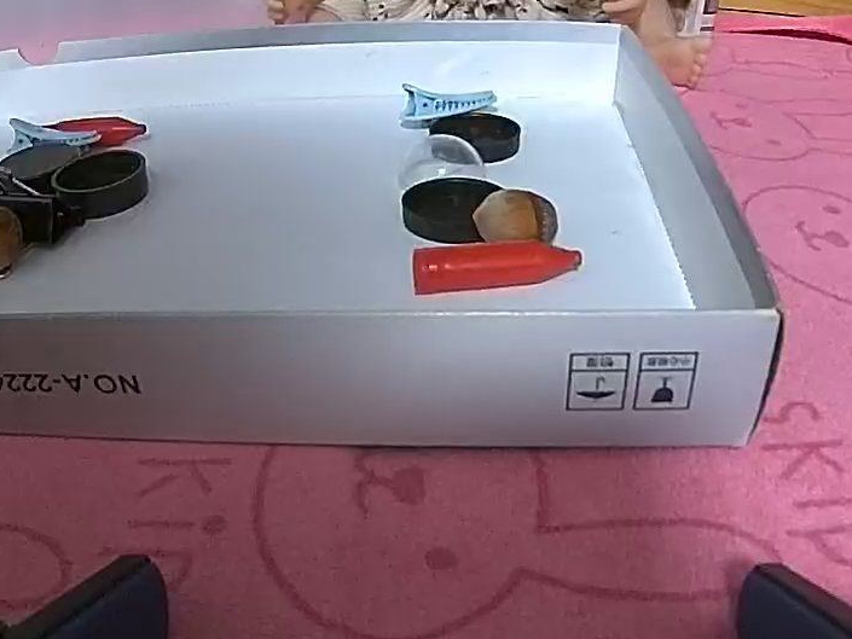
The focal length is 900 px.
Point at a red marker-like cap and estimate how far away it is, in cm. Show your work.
Location: (486, 265)
Opposite edges: (414, 272), (580, 256)
Apparent size = √((580 - 414)² + (272 - 256)²) = 167 px
True size ≈ 4.6 cm
Distance = focal length · true size / apparent size = 900 · 4.6 / 167 = 24.8 cm
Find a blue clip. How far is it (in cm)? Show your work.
Location: (426, 108)
Opposite edges: (406, 105), (493, 105)
Apparent size = 493 - 406 = 87 px
True size ≈ 3.4 cm
Distance = focal length · true size / apparent size = 900 · 3.4 / 87 = 35.2 cm
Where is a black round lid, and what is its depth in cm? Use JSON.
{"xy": [493, 134], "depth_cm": 32.1}
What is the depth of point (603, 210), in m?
0.284
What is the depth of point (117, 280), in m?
0.251
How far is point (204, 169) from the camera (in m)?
0.312
